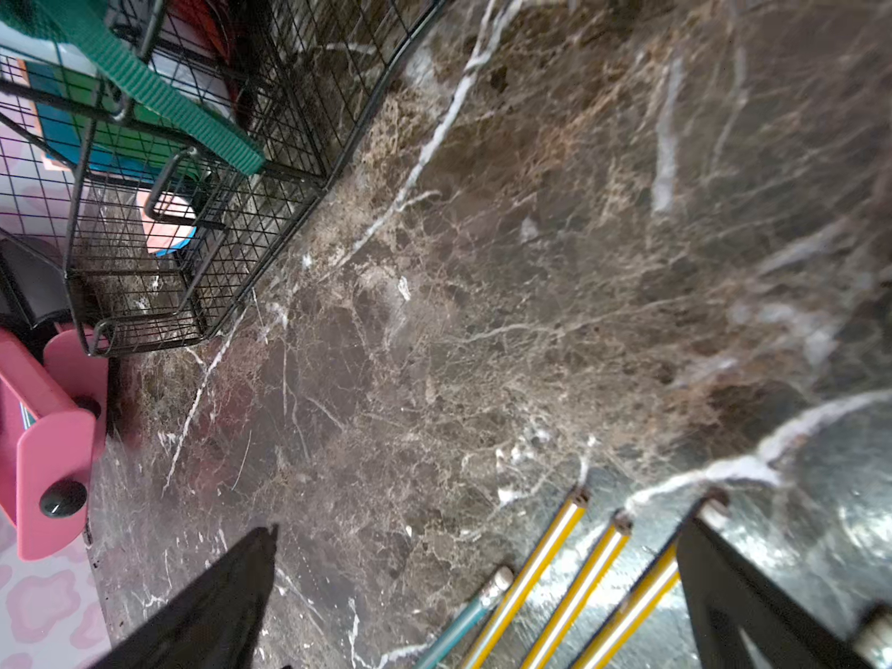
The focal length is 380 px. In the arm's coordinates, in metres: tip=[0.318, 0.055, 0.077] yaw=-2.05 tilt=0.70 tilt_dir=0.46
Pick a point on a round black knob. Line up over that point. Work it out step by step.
Round black knob: pixel (64, 498)
Going straight down, the gripper lands at: (564, 462)
Offset right in the picture ≈ -0.435 m
Offset up in the picture ≈ -0.107 m
Picture right, in the arm's axes = (cos(yaw), sin(yaw)) = (cos(-2.05), sin(-2.05)) = (-0.461, -0.887)
Picture up, in the arm's axes = (-sin(yaw), cos(yaw)) = (0.887, -0.461)
Move = offset right × picture right + offset up × picture up = -0.435 × (-0.461, -0.887) + (-0.107) × (0.887, -0.461) = (0.106, 0.435) m
New position = tip + move = (0.318, 0.055) + (0.106, 0.435) = (0.424, 0.490) m
Distance to move = √(0.106² + 0.435²) = 0.448 m
Lined up to begin with (within 0.02 m)? 0.448 ≥ 0.02, so no
